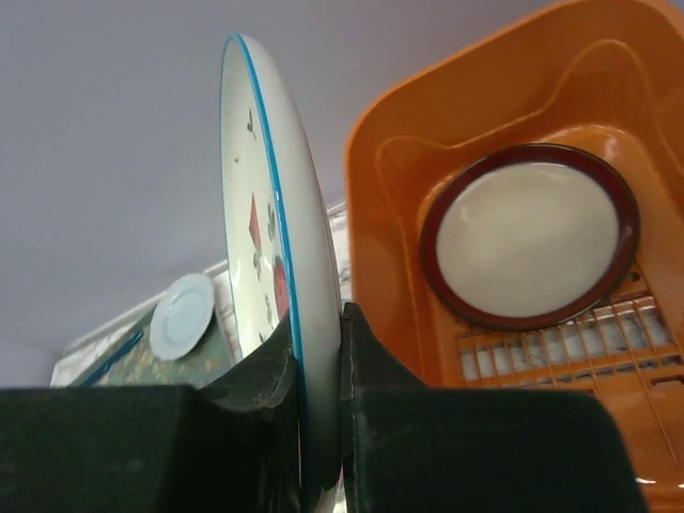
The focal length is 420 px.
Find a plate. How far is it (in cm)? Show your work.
Position in the image: (530, 235)
Endpoints: (430, 286), (628, 187)
Size in pixels = sqrt((628 - 430)^2 + (286 - 187)^2) = 221 px
Real size ≈ 20.2 cm
Depth = focal length * real size / size in pixels = 420 * 20.2 / 221 = 38.4 cm
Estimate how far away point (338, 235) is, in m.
0.609
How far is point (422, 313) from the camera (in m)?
0.438
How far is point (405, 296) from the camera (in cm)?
41.9
